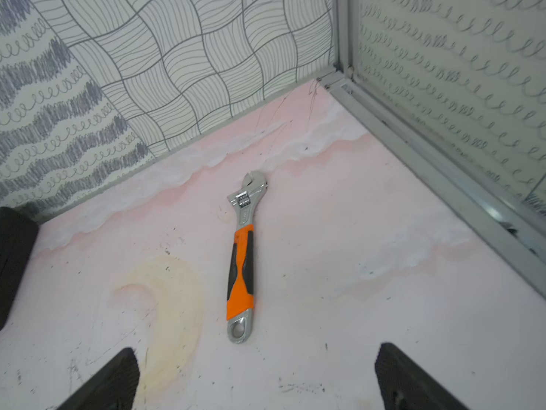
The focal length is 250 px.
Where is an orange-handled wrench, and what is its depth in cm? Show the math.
Position in the image: (243, 199)
Edges: (231, 340), (249, 173)
Apparent size = √((249 - 231)² + (340 - 173)²) = 168 px
Physical size ≈ 19.8 cm
Depth = focal length · physical size / apparent size = 250 · 19.8 / 168 = 29.5 cm
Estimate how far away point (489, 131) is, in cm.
27.9
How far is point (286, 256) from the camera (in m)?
0.278
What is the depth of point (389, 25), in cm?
35.3
